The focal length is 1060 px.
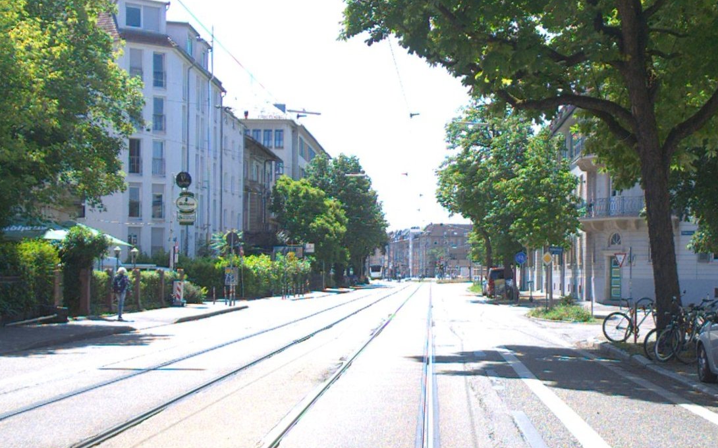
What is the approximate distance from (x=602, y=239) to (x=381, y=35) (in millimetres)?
36533

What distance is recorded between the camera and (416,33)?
77.1 ft

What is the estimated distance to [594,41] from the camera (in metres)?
21.0

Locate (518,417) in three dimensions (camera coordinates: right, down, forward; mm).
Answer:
(1649, 1906, 10820)

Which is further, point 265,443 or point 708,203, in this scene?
point 708,203

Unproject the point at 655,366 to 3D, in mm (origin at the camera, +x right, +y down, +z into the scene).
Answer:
(5092, 2322, 17868)

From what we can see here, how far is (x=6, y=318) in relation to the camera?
2887 cm

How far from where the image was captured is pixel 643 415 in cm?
1115

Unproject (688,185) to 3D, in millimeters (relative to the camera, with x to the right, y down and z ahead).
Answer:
(11262, -1269, 35632)

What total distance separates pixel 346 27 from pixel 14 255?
39.2 feet

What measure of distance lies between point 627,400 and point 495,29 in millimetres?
10924

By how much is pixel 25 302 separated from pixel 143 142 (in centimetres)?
4031

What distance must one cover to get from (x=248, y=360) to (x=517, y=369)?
4.60 m

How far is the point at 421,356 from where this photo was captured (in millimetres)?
18873

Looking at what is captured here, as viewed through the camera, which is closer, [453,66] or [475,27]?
[475,27]

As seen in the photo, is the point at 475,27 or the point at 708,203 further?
the point at 708,203

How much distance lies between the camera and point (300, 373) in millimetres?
15564

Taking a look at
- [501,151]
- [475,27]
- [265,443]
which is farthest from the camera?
[501,151]

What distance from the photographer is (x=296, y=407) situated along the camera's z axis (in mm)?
11845

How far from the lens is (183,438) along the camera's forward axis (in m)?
9.49

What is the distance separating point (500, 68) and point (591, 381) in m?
9.55

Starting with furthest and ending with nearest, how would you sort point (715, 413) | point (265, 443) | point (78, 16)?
point (78, 16)
point (715, 413)
point (265, 443)

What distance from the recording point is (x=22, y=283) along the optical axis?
30.0 m
